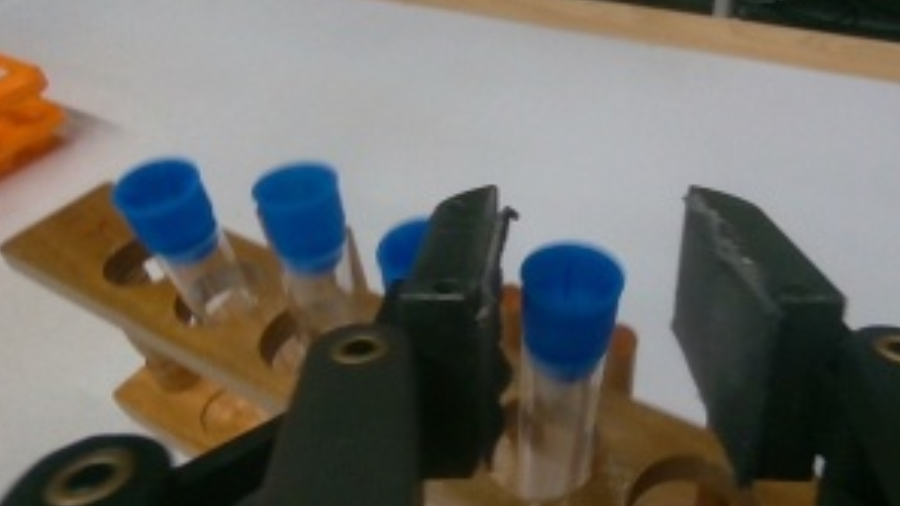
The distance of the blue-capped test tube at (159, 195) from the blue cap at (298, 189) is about 3.1 cm.
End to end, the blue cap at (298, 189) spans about 2.2 cm.
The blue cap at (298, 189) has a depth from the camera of 12.8 cm.
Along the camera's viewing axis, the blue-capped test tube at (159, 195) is 13.3 cm out.
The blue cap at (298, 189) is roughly 1.5 cm across.
